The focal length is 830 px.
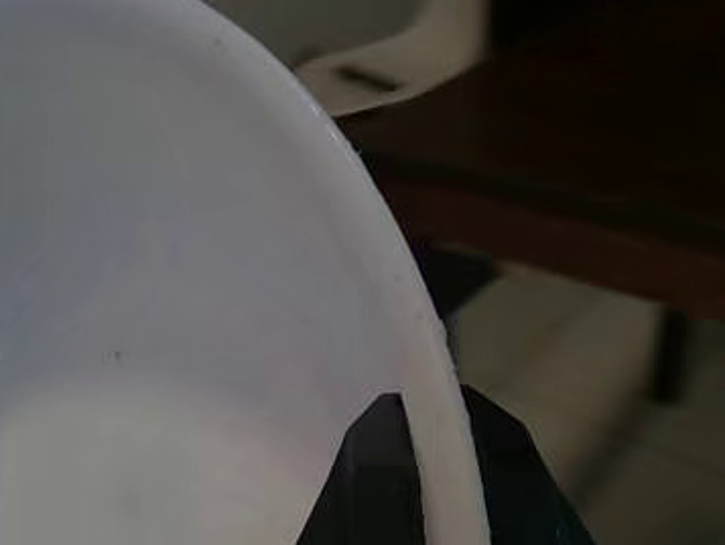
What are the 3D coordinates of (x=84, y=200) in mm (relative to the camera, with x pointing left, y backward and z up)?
(43, -124, 11)

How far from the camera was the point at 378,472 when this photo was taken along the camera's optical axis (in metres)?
0.076

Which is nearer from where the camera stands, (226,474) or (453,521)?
(453,521)

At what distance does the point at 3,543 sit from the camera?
0.431 ft

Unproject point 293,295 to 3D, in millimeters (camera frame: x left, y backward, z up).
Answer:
(9, -109, -3)

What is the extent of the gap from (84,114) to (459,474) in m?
0.076

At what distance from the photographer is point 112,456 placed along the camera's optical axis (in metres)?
0.128

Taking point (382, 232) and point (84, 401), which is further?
point (84, 401)

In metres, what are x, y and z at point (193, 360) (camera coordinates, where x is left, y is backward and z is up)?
(0.026, -0.123, -0.013)

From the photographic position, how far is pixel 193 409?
0.404 feet

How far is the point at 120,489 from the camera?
0.126 metres

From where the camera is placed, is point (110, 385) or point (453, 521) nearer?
point (453, 521)

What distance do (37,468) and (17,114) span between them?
5.7cm

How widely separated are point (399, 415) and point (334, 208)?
2.2 cm

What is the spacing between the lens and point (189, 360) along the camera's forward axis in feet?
0.405

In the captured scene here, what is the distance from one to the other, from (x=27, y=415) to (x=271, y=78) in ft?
0.271

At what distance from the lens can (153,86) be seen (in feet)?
0.346

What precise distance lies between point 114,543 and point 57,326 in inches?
1.44

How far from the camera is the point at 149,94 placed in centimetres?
10.7

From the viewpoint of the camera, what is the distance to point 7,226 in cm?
13.0

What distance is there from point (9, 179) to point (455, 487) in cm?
8.9
